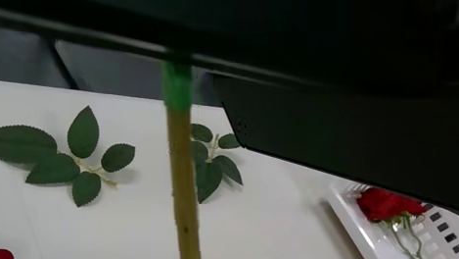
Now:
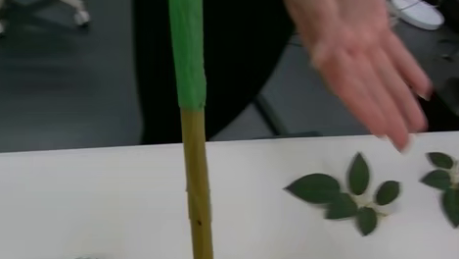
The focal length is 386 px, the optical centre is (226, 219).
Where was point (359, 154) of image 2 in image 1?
[89, 109]
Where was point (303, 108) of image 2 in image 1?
[121, 83]
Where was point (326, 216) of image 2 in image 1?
[28, 179]
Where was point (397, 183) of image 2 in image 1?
[133, 148]
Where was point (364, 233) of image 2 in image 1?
[79, 204]
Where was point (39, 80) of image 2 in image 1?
out of view
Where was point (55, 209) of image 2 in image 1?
out of view
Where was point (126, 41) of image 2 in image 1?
out of view
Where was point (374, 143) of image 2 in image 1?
[126, 105]
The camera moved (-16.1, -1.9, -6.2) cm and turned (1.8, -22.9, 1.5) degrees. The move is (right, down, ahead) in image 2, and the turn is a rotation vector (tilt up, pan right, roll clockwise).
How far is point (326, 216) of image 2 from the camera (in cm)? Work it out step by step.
Same point in image 1: (28, 179)
Lens distortion: small
With the camera's turn undone = (28, 179) rotated by (-1.8, 22.9, -1.5) degrees = (197, 198)
Parallax in x = 197 - 326 = -129 px
Pixels from centre = 197 - 226 = -29 px
Depth = (focal length · move right - pixels from centre · move ahead) / parallax = (386 · (-16.1) - (-29) · (-6.2)) / (-129) = (-6214.6 - 179.8) / (-129) = -6394.4 / (-129) = 49.6 cm
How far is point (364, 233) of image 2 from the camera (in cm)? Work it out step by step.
Same point in image 1: (79, 204)
Lens distortion: small
With the camera's turn undone = (79, 204) rotated by (-1.8, 22.9, -1.5) degrees = (240, 219)
Parallax in x = 240 - 364 = -124 px
Pixels from centre = 240 - 226 = 14 px
Depth = (focal length · move right - pixels from centre · move ahead) / parallax = (386 · (-16.1) - 14 · (-6.2)) / (-124) = (-6214.6 - (-86.8)) / (-124) = -6127.8 / (-124) = 49.4 cm
